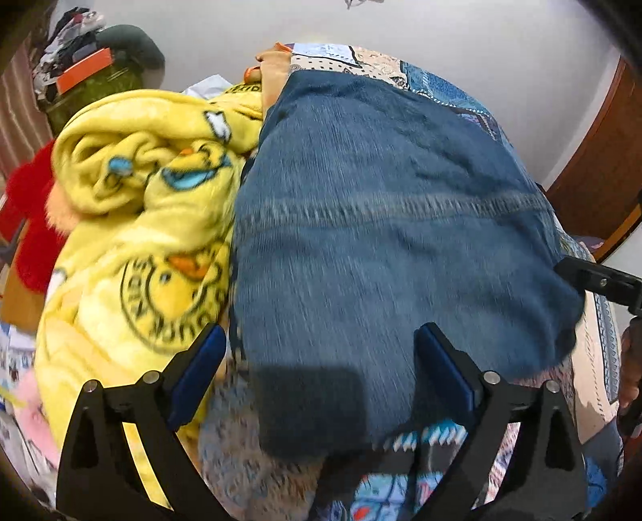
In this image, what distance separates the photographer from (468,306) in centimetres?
10.9

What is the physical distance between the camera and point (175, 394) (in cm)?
6.1

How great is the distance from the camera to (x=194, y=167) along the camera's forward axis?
188mm

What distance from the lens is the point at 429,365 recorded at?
9.0 centimetres

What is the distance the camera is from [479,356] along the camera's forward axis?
97 millimetres

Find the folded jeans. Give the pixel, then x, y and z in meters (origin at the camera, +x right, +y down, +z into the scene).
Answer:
(384, 223), at (0.033, -0.019, 0.123)

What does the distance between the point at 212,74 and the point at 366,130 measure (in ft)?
4.495

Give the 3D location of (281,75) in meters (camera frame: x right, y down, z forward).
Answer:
(-0.061, -0.284, 0.299)

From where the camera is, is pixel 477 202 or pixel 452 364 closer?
pixel 452 364

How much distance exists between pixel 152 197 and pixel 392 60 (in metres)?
0.616

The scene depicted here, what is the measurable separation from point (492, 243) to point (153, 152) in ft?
0.926

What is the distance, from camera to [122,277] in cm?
15.9

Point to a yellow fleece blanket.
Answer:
[147,223]

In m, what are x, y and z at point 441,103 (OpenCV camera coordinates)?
(0.274, -0.358, 0.430)

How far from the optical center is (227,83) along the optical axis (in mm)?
558

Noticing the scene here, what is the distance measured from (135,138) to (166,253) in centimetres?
11.8

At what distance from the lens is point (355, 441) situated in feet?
0.290

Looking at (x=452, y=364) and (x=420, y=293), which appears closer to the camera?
(x=452, y=364)

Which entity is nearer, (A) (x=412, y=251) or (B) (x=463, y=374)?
(B) (x=463, y=374)
